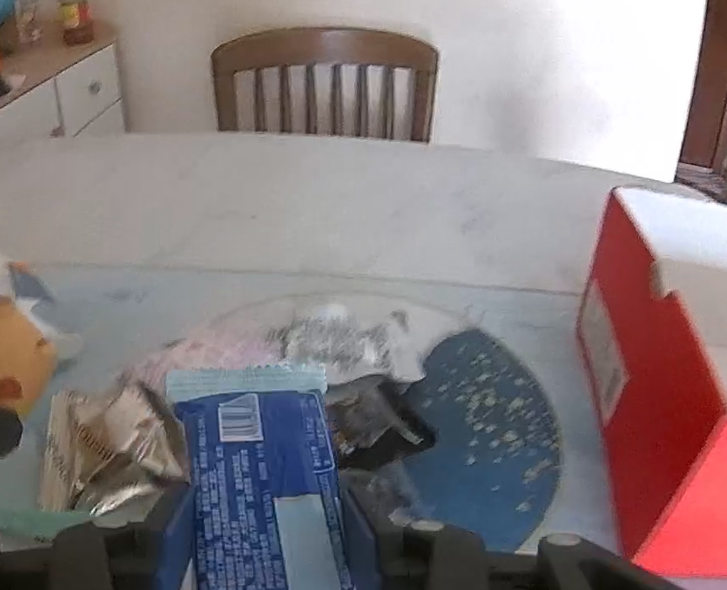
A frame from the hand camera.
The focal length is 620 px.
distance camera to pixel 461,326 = 0.427 meters.
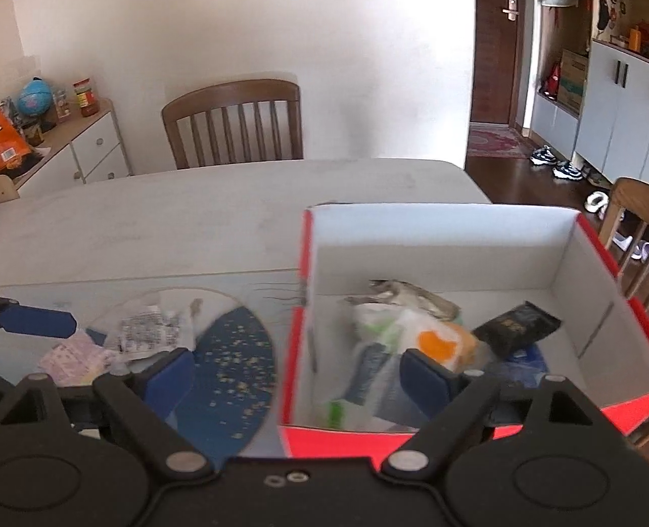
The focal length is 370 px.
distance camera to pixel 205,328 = 0.371 meters.
